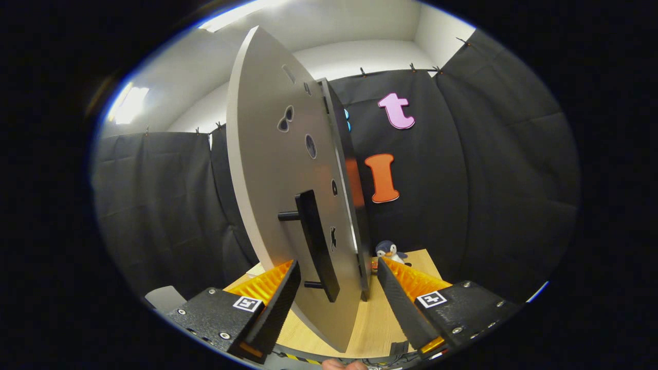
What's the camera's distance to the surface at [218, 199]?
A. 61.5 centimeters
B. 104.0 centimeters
B
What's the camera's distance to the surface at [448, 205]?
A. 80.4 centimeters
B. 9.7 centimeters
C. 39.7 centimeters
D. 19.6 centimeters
A
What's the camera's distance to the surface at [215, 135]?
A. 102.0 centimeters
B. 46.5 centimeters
A
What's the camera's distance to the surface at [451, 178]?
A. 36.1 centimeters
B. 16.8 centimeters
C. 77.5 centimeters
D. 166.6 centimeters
C
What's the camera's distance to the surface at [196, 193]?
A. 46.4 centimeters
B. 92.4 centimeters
B
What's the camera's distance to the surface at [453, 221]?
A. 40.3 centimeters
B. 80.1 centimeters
B
